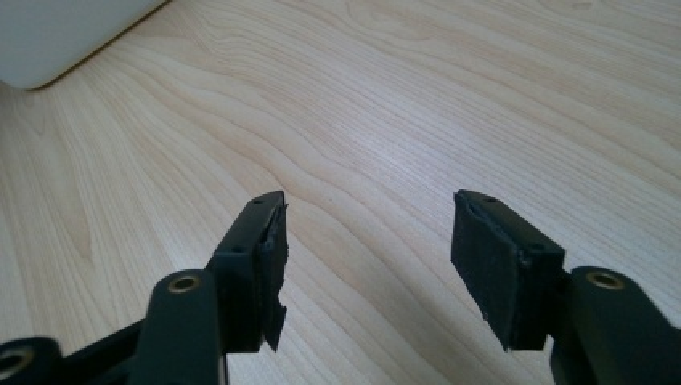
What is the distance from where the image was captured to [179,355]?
0.050m

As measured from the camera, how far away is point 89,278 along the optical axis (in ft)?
0.618

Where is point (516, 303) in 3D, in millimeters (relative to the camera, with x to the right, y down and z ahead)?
(36, 23, 70)

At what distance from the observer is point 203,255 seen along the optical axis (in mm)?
177

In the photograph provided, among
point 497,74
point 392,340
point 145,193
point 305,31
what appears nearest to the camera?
point 392,340

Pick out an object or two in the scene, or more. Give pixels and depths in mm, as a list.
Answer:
- white tray (65,37): 286 mm

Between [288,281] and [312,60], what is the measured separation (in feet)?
0.487

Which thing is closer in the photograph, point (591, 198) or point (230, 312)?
point (230, 312)

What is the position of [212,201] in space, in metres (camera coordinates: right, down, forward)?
(-0.070, 0.005, 0.193)

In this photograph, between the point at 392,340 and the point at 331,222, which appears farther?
the point at 331,222

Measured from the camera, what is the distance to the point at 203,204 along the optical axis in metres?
0.194

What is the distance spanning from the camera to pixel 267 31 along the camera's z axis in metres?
0.262

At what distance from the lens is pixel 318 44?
0.239 metres

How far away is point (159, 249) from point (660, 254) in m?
0.223

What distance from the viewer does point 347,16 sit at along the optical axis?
24.6 centimetres

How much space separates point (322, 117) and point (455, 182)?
8.5 cm

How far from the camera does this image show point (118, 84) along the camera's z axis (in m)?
0.278

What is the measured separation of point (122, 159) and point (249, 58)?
111 millimetres
